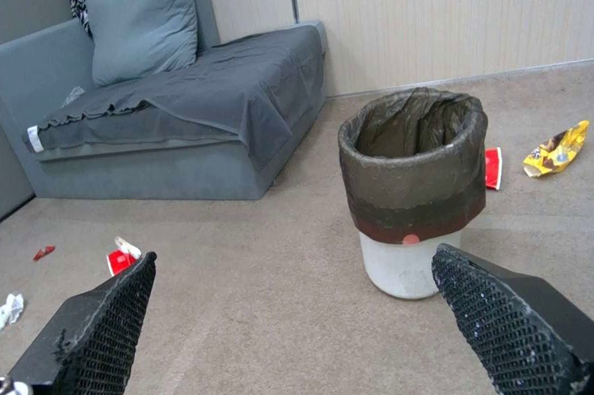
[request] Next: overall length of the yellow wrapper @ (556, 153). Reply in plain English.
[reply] It's about 0.18 meters long.
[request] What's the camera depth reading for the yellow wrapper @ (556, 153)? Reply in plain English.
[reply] Somewhere near 0.91 meters.
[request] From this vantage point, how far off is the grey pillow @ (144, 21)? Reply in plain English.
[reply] Its depth is about 1.64 meters.
